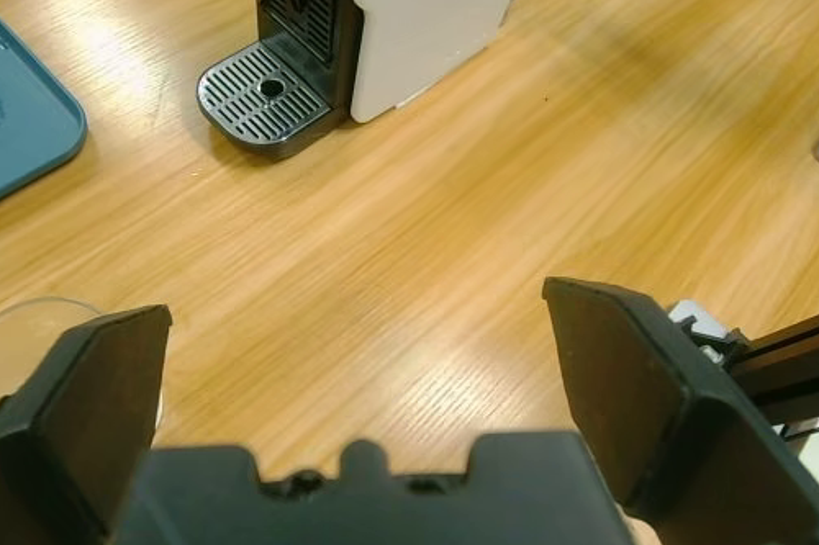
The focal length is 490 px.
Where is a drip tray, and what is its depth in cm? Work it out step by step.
Location: (253, 97)
Edges: (216, 64), (307, 144)
Apparent size = √((307 − 216)² + (144 − 64)²) = 121 px
Actual size ≈ 8.9 cm
Depth = focal length × actual size / apparent size = 490 × 8.9 / 121 = 36.0 cm
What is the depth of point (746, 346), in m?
0.32
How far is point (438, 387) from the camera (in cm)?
32.9
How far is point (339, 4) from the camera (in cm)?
29.2
